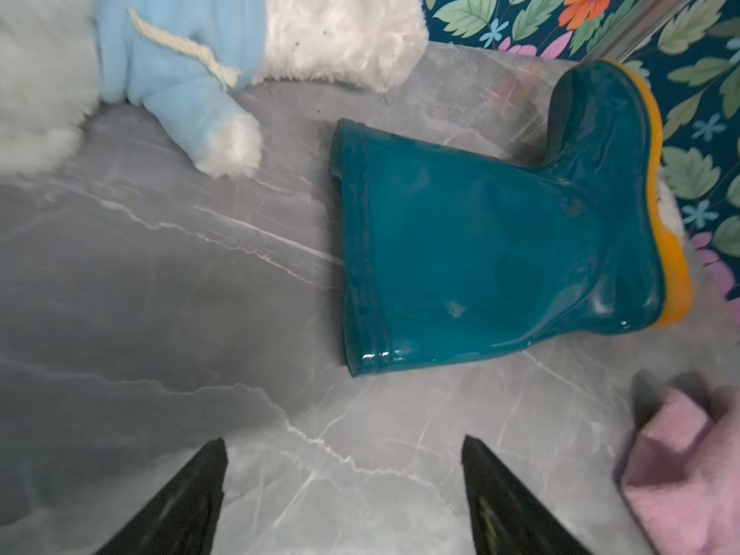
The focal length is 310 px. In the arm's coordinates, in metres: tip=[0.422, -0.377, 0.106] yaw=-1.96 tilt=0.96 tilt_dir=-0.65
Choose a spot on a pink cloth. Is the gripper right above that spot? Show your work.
Pink cloth: pixel (712, 503)
Spot straight below the gripper: (298, 444)
Offset right in the picture: about 0.283 m
Offset up in the picture: about -0.036 m
Picture right, in the arm's axes = (cos(yaw), sin(yaw)) = (cos(-1.96), sin(-1.96)) = (-0.379, -0.925)
Picture up, in the arm's axes = (-sin(yaw), cos(yaw)) = (0.925, -0.379)
Move = offset right * picture right + offset up * picture up = 0.283 * (-0.379, -0.925) + (-0.036) * (0.925, -0.379) = (-0.141, -0.248) m
Goal = tip + move = (0.422, -0.377) + (-0.141, -0.248) = (0.281, -0.625) m
Distance to move = sqrt((-0.141)^2 + (-0.248)^2) = 0.285 m
Lined up (within 0.02 m)? 0.285 >= 0.02, so no
